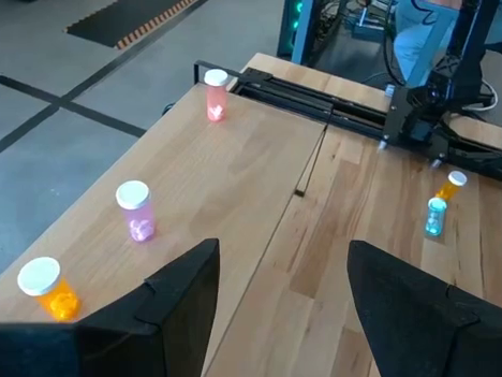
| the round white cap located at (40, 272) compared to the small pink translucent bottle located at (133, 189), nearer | the round white cap |
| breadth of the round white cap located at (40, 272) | 2.8 cm |
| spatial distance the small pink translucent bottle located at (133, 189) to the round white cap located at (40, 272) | 9.2 cm |
